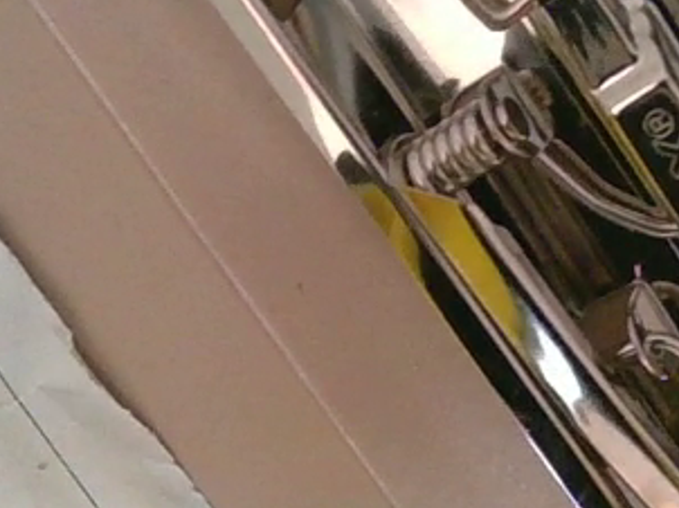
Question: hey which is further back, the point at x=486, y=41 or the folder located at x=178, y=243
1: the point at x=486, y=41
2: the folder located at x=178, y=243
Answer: 2

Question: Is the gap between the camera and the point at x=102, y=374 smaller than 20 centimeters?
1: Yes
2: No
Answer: 1

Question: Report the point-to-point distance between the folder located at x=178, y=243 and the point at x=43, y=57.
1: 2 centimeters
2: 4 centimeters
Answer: 1

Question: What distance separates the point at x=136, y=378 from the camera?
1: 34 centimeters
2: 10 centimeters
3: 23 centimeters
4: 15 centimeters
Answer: 2

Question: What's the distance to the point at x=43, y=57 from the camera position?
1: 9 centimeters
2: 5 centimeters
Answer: 1

